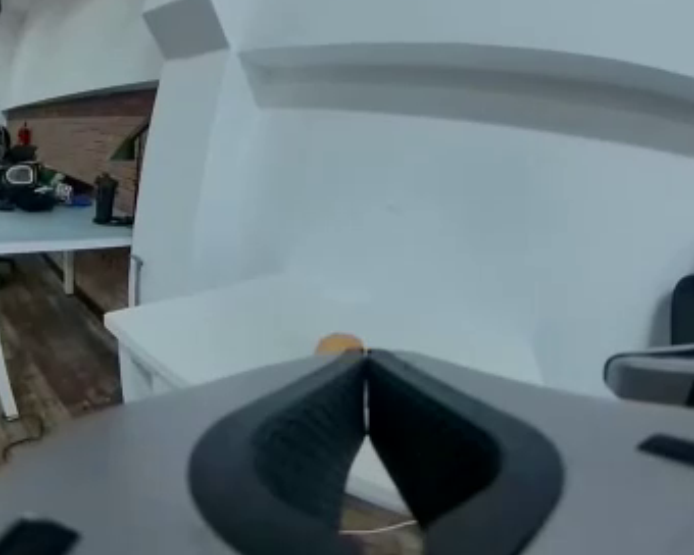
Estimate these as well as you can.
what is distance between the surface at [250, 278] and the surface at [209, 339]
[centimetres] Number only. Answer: 58.4
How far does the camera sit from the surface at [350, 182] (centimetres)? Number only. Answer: 92.7
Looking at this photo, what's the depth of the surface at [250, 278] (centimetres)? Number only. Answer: 115.3
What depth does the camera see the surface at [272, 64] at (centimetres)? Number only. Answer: 91.5
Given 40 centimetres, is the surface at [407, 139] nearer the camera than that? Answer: no
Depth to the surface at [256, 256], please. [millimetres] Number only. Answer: 1123
